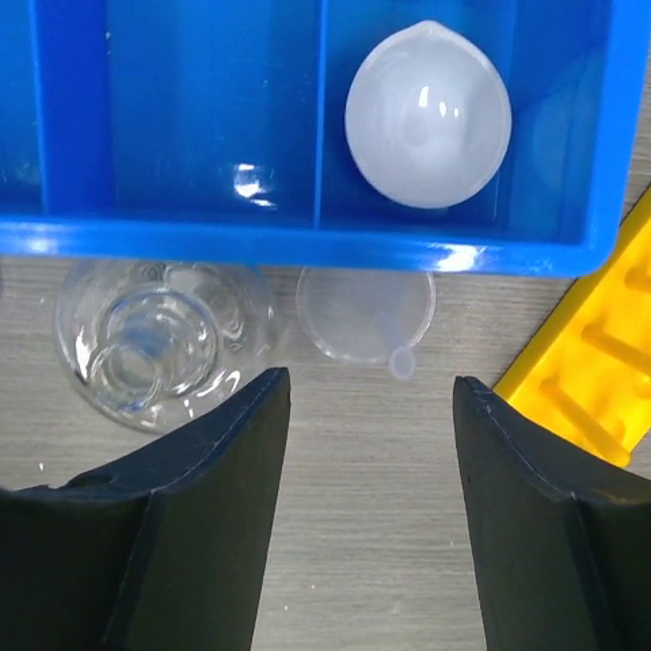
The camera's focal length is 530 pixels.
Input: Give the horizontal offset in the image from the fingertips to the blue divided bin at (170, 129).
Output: Left 8.1 cm.
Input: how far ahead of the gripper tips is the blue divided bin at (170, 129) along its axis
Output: Roughly 11.3 cm.
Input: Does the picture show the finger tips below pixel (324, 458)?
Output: No.
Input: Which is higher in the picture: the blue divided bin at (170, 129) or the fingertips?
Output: The blue divided bin at (170, 129).
